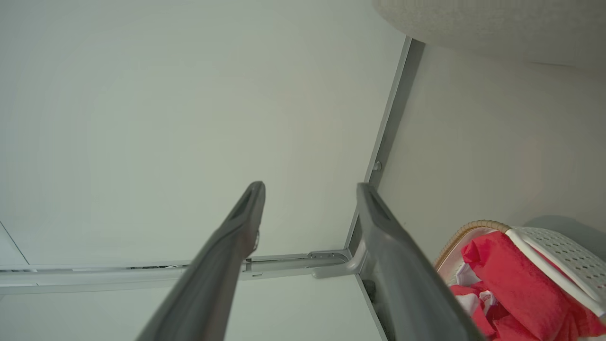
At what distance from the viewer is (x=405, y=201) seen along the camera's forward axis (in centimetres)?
72.8

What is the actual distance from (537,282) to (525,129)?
27.7 cm

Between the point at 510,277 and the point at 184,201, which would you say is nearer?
the point at 510,277

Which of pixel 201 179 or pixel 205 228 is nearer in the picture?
pixel 201 179

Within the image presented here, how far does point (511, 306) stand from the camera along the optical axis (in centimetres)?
27.6

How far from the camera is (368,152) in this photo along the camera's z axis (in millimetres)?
773

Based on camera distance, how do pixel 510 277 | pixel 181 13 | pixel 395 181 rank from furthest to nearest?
pixel 395 181, pixel 181 13, pixel 510 277

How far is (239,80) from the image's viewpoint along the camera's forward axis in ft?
1.969

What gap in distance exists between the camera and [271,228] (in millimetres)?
867

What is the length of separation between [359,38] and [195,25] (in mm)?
402

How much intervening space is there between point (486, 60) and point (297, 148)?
50.2 centimetres

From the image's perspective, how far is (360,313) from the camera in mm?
745

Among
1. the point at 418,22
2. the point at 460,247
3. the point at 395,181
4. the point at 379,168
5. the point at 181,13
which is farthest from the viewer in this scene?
the point at 379,168

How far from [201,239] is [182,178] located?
0.259m

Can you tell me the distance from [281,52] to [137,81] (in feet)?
1.180

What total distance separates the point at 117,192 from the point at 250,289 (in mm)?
510

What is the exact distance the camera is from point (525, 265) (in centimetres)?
27.9

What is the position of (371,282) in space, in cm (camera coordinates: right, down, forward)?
(26.9, 43.3, 89.5)

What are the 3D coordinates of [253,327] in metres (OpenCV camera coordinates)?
(-0.143, 0.457, 0.670)

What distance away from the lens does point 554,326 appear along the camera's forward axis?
230 mm

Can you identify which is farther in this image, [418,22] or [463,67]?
[463,67]

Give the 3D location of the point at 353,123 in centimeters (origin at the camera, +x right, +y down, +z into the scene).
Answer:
(15.8, -14.5, 71.3)

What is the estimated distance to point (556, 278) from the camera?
0.235m
